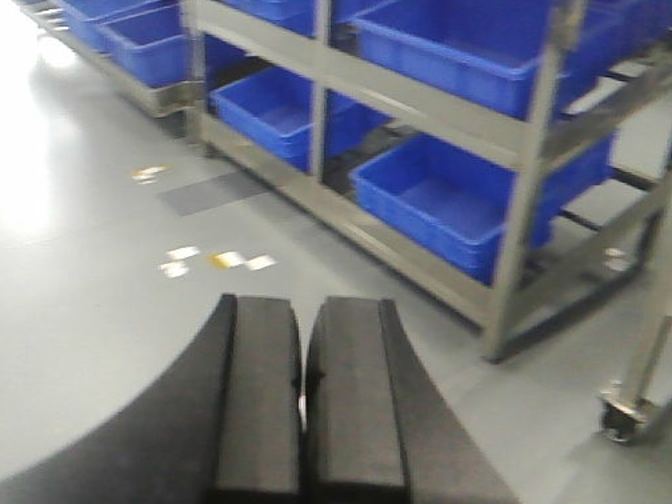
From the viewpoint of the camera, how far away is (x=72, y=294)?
1.58 metres

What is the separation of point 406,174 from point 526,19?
0.49 meters

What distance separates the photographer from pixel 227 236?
185.4 cm

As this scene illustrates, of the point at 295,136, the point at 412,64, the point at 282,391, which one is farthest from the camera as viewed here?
the point at 295,136

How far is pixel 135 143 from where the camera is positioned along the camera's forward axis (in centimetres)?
229.6

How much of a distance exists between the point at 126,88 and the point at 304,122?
28.39 inches

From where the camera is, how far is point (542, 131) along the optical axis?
1.26 meters

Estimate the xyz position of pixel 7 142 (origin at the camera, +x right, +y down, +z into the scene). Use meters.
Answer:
(-1.153, -0.384, 2.224)

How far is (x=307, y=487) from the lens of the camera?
8.4cm

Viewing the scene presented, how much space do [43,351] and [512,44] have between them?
1288mm

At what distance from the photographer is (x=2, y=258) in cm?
167.3

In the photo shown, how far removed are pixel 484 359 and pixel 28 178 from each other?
147.2cm

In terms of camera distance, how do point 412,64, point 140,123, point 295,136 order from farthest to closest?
point 140,123, point 295,136, point 412,64

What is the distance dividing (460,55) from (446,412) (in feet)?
4.33

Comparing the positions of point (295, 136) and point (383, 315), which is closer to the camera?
point (383, 315)

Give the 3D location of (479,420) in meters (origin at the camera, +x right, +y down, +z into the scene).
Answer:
(0.290, 0.342, 1.410)

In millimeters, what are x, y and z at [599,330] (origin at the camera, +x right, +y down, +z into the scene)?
(643, 188, 1701)

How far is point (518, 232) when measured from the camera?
1.37 m

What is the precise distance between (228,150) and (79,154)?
524 mm

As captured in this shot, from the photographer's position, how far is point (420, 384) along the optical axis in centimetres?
9.6

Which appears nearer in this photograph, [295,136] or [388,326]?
[388,326]

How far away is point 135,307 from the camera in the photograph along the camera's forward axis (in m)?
1.57

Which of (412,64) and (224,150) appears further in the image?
(224,150)
